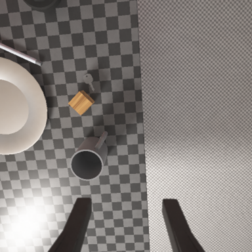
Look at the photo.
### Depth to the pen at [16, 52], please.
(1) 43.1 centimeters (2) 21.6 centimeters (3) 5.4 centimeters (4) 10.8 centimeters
1

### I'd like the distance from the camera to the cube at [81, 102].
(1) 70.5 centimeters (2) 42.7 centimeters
2

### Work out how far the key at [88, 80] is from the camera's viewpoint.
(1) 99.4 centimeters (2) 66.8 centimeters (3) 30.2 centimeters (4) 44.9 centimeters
4

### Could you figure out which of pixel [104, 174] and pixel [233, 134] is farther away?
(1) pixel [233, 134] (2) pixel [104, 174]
1

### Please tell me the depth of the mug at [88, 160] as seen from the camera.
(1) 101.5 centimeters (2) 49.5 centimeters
2

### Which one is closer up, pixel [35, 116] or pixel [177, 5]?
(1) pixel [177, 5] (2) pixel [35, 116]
2

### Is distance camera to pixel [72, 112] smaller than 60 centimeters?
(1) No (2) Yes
2

